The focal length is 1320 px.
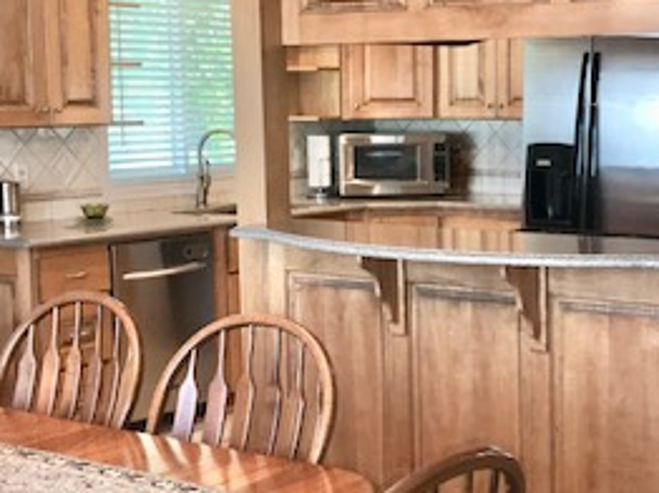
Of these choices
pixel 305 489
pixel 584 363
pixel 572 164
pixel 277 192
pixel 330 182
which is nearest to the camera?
pixel 305 489

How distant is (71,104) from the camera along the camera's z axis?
18.5ft

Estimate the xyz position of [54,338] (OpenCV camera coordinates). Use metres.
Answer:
(-0.63, 0.21, 3.08)

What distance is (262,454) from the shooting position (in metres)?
2.58

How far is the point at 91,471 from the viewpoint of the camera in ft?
7.91

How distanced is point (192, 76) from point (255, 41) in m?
2.61

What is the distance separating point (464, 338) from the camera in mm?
3683

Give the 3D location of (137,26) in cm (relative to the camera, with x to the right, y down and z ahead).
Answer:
(-90, -103, 631)

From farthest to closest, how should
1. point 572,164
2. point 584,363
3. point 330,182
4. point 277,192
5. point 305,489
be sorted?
1. point 330,182
2. point 572,164
3. point 277,192
4. point 584,363
5. point 305,489

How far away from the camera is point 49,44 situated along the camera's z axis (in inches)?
217

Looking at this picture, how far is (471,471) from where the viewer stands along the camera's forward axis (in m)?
1.61

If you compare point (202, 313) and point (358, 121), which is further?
point (358, 121)

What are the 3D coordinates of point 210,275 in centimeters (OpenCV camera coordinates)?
(-52, 13, 585)

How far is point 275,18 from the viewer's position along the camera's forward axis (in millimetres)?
4125

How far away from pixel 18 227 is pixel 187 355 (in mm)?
2844

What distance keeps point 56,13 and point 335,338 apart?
7.52ft

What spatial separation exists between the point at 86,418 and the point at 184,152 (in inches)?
146

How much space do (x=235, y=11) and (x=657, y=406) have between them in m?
1.79

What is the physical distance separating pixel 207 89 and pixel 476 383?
3.44 meters

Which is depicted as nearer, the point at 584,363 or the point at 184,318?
the point at 584,363

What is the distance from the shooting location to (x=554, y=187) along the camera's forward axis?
17.6 feet

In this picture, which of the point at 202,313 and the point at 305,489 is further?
the point at 202,313

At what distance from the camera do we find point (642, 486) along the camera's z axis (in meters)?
3.39
